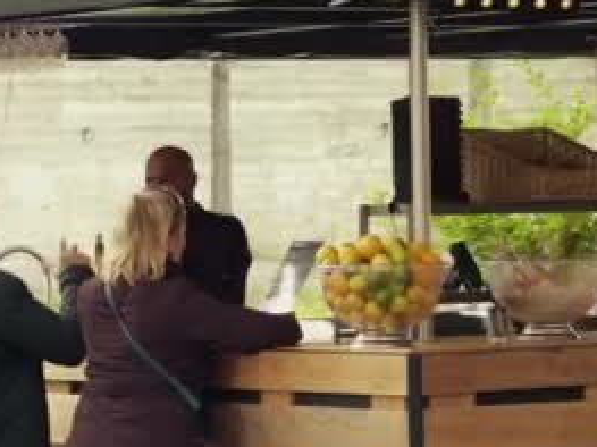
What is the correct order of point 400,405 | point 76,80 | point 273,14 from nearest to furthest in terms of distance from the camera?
point 400,405
point 273,14
point 76,80

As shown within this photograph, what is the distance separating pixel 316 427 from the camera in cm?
926

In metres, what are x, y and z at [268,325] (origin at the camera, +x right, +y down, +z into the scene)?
(-0.09, 0.30, 9.36)

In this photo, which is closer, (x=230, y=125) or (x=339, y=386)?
(x=339, y=386)

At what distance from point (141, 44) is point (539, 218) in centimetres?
726

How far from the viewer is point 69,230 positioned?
3776 centimetres

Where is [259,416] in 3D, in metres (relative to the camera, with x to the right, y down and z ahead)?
(-0.11, 0.57, 9.46)

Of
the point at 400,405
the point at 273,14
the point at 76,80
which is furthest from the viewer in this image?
the point at 76,80

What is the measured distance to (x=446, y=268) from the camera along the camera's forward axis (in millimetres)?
9459

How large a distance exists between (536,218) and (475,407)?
10.3 meters

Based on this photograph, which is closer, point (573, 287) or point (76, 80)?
point (573, 287)

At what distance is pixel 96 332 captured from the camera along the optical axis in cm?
946

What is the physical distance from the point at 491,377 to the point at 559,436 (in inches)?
11.9

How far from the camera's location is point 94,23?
11.4 meters

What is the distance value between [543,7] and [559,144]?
4.28 feet

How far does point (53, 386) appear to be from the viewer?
10.3 metres

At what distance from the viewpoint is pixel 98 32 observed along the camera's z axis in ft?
39.5

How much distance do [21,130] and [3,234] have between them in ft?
18.5

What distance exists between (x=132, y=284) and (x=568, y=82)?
3587 centimetres

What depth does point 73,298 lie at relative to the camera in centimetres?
992

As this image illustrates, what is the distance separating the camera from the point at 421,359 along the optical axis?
29.5ft

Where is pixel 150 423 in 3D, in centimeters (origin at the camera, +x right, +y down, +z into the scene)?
(-43, 58, 932)
